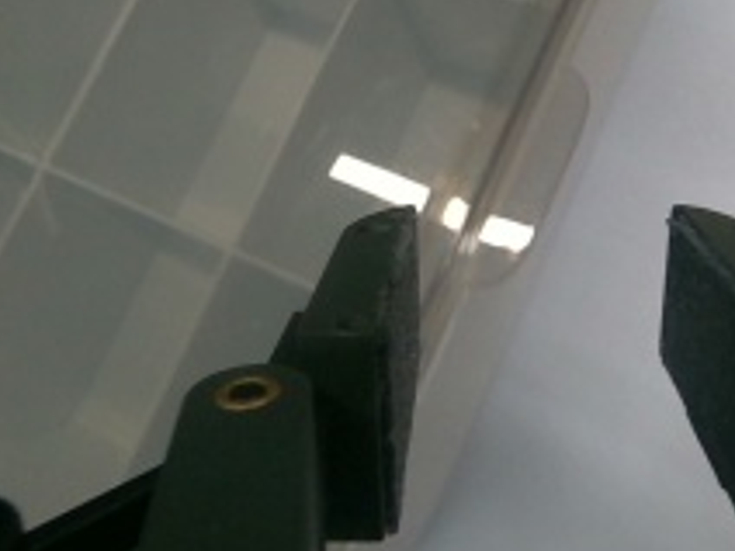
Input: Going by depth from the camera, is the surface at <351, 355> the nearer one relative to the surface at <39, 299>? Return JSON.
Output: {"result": true}
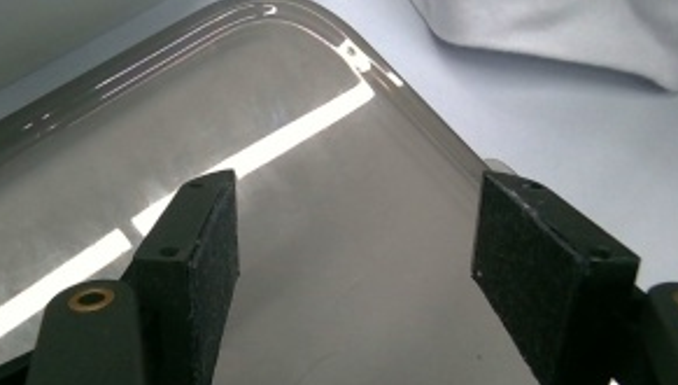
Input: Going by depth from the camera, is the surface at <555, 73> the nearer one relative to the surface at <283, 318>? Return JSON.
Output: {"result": false}
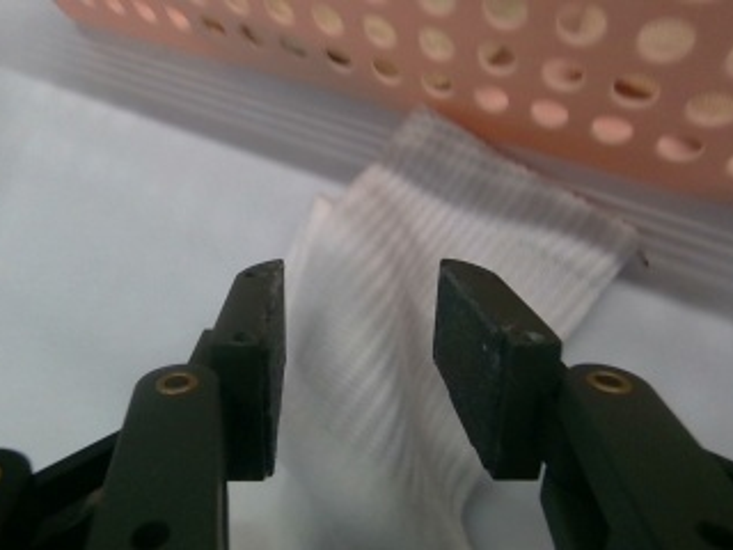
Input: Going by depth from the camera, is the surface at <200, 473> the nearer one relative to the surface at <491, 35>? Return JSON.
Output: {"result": true}
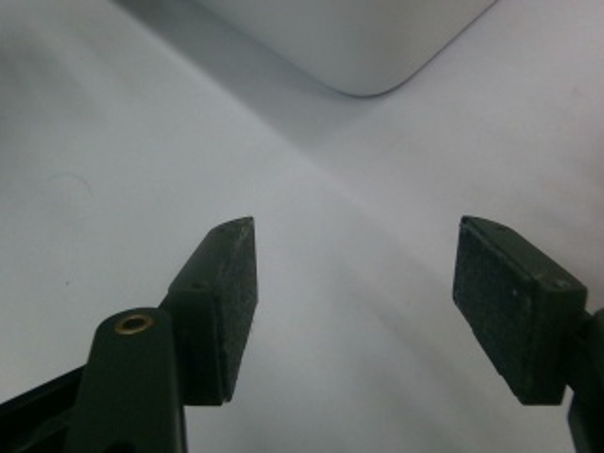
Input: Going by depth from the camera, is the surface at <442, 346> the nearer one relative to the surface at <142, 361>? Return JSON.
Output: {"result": false}
